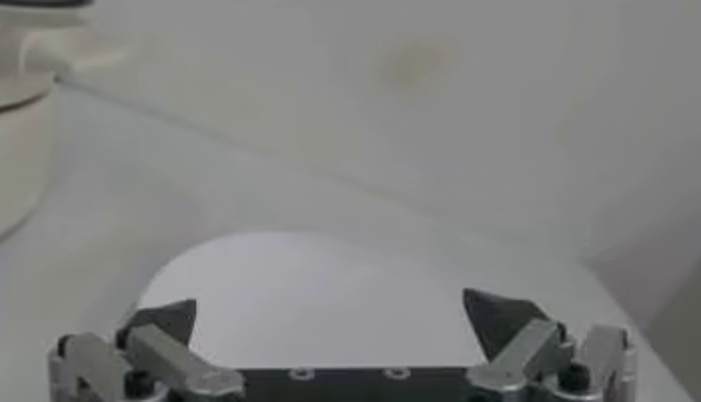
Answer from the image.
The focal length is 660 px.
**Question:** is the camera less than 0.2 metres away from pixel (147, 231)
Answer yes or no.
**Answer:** No.

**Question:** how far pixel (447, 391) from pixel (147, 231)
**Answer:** Estimated: 0.348 metres.

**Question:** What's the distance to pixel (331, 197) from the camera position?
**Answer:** Roughly 0.661 metres.

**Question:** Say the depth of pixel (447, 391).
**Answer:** Somewhere near 0.163 metres.

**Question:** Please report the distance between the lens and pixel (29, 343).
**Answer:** Depth: 0.324 metres.

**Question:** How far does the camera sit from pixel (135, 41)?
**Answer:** The depth is 0.683 metres.

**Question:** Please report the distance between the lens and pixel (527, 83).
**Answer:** Close to 0.705 metres.

